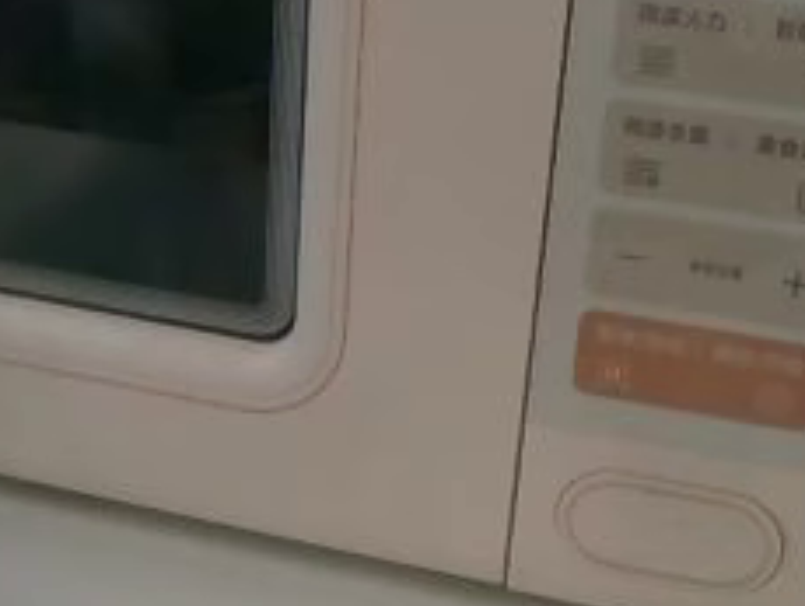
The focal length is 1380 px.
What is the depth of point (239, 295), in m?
0.369
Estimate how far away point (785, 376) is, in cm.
32.9
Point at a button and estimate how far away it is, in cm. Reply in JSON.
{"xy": [677, 534], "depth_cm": 35.2}
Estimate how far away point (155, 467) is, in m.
0.391
